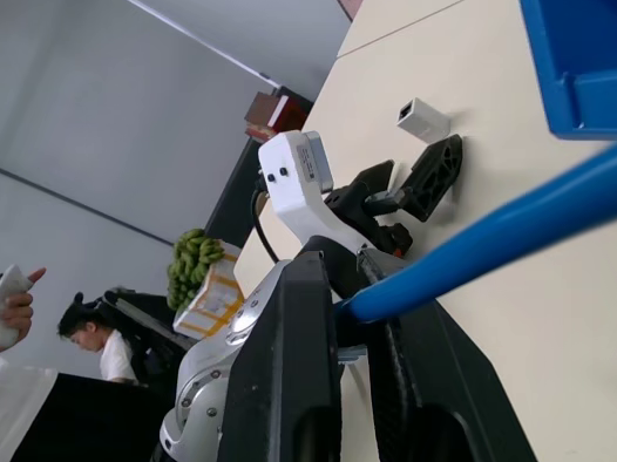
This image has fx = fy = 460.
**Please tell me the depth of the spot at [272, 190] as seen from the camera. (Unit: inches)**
11.7 inches

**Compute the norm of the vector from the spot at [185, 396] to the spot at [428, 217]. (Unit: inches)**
7.4 inches

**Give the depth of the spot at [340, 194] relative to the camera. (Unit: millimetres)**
335 millimetres

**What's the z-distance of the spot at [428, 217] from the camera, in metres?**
0.305 metres

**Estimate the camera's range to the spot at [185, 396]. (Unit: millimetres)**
267 millimetres

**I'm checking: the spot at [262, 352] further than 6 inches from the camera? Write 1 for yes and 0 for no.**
0

